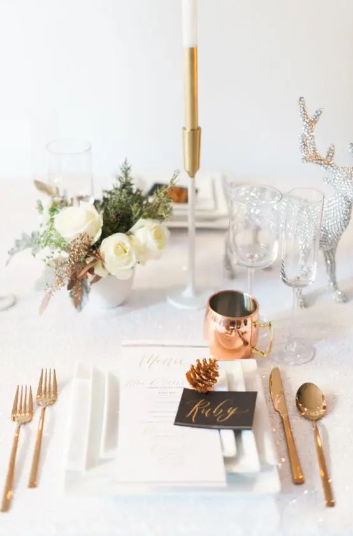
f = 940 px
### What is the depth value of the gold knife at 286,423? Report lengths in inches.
46.4 in.

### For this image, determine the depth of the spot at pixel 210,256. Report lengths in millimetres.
1592 mm.

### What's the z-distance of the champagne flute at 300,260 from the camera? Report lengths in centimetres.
131.3 cm.

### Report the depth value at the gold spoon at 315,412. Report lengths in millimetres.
1197 mm.

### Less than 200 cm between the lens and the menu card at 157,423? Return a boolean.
True

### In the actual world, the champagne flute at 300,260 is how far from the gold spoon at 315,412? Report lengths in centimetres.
22.8 cm.

